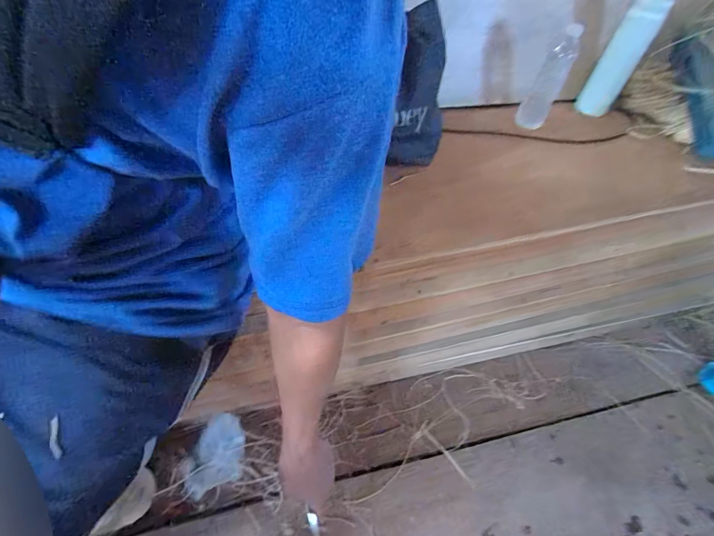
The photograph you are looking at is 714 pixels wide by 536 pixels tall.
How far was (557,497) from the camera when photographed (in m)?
0.628

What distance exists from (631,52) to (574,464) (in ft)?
2.768

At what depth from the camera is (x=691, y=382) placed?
791 millimetres

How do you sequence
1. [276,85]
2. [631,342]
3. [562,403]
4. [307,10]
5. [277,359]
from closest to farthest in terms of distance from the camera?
[307,10] < [276,85] < [277,359] < [562,403] < [631,342]

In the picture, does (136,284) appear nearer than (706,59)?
Yes

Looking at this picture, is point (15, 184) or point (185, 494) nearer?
point (15, 184)

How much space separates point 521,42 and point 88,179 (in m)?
0.869

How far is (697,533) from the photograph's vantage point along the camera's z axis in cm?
62.3

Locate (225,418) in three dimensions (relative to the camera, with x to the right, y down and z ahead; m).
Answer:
(-0.227, 0.258, 0.636)

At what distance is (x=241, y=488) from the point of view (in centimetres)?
58.8

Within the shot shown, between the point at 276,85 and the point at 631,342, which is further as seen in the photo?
the point at 631,342

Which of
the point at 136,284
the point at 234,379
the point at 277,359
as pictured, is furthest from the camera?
the point at 234,379

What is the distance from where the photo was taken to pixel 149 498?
55.8 centimetres

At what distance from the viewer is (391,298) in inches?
22.42

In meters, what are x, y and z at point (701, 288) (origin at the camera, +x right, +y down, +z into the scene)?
(0.747, 0.045, 0.800)

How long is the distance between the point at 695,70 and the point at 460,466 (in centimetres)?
97.3

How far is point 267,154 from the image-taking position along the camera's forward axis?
0.248 m

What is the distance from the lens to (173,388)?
0.371 meters

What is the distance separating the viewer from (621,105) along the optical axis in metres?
0.894

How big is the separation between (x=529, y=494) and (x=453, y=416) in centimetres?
16.8

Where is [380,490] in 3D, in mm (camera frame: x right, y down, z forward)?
(39, 367, 608)

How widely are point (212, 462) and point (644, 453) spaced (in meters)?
0.793

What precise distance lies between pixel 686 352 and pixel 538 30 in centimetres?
78.0
